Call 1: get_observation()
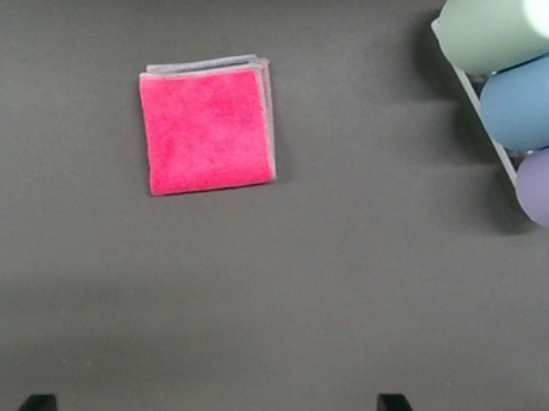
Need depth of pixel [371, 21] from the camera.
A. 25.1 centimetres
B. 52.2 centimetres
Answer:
B. 52.2 centimetres
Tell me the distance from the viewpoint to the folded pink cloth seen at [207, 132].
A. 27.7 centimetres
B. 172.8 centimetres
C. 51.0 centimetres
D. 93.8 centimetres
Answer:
C. 51.0 centimetres
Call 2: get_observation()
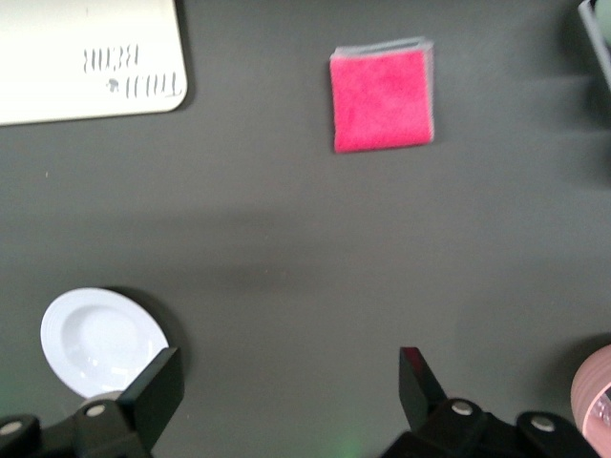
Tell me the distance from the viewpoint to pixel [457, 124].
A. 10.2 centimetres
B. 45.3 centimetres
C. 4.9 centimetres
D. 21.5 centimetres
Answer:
B. 45.3 centimetres
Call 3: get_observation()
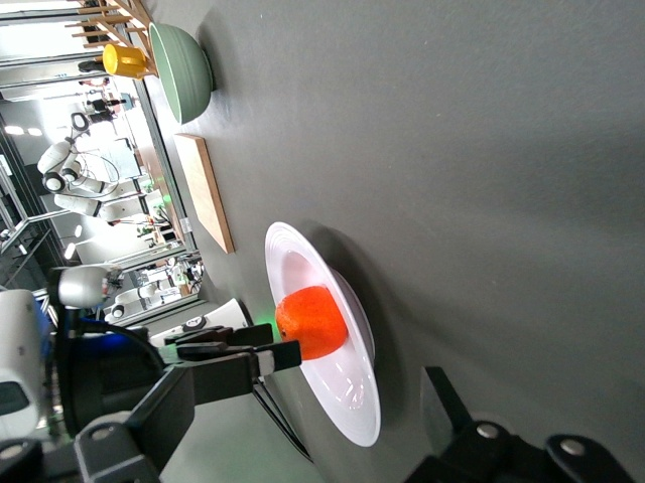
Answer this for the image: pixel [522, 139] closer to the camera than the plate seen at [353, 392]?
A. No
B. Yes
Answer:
B. Yes
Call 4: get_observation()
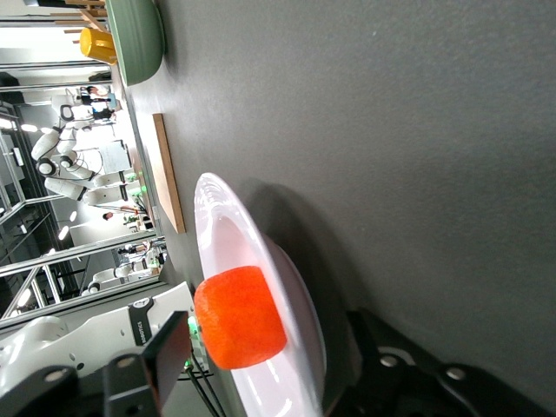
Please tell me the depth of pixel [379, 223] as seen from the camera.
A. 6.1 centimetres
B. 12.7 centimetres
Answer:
B. 12.7 centimetres
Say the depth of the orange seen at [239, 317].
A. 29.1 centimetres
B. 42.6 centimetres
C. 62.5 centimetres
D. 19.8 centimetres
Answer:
D. 19.8 centimetres
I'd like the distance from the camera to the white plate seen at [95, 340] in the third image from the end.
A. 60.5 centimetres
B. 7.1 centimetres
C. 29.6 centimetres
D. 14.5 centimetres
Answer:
A. 60.5 centimetres
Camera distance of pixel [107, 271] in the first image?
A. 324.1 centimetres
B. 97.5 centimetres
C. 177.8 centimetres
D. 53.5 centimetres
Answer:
D. 53.5 centimetres
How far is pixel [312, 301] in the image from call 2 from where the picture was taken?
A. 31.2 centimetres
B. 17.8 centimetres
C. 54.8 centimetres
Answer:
C. 54.8 centimetres
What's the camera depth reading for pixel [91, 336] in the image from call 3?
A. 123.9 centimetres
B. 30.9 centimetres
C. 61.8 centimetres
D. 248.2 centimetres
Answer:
B. 30.9 centimetres
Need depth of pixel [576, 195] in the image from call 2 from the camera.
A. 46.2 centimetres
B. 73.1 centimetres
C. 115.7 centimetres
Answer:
A. 46.2 centimetres
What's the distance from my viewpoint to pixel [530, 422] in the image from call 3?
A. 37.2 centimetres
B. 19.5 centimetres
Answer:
B. 19.5 centimetres
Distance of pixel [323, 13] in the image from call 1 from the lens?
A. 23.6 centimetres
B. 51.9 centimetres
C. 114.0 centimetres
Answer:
B. 51.9 centimetres
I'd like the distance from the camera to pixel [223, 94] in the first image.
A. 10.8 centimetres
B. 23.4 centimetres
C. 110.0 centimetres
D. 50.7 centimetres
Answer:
D. 50.7 centimetres
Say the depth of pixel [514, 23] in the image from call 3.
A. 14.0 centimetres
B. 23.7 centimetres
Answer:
A. 14.0 centimetres
